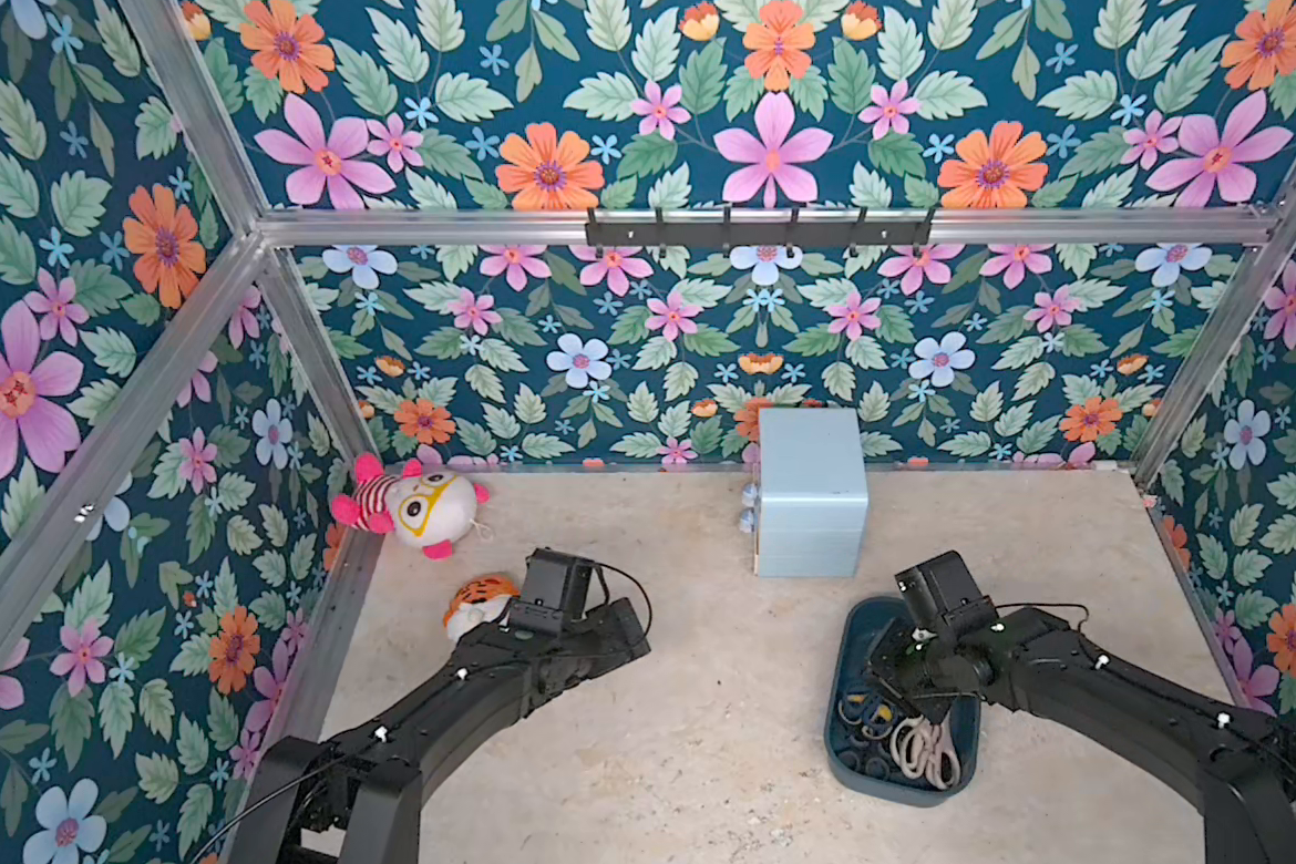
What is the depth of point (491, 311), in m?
1.061
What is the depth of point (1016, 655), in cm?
63.5
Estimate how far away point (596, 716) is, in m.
0.981
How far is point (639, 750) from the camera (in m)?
0.946
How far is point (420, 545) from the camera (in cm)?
109.5
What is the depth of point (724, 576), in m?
1.114
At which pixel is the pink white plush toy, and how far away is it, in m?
(432, 511), 1.088 m
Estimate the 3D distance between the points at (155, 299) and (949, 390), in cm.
96.8
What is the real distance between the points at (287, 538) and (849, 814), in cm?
79.4
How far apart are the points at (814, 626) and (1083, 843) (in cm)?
38.7
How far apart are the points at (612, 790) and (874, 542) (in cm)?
49.9
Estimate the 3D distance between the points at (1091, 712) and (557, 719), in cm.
61.2
